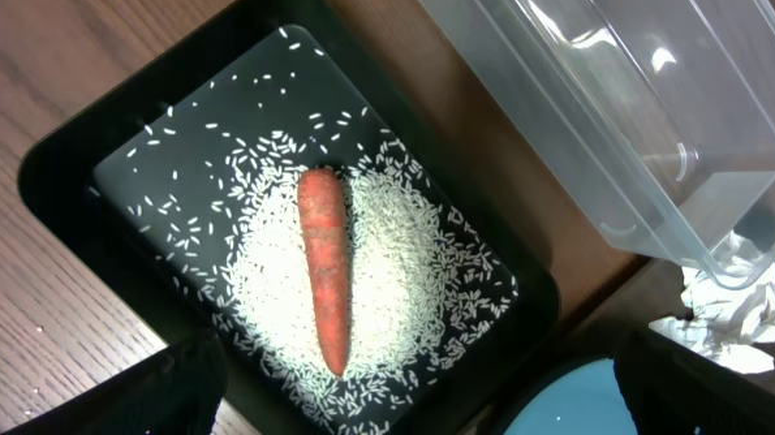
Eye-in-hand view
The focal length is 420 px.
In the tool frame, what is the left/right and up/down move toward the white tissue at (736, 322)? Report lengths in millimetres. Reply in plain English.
You'd move 256 mm to the right and 162 mm down.

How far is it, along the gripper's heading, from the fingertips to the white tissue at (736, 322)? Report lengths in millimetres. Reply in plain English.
Still 188 mm.

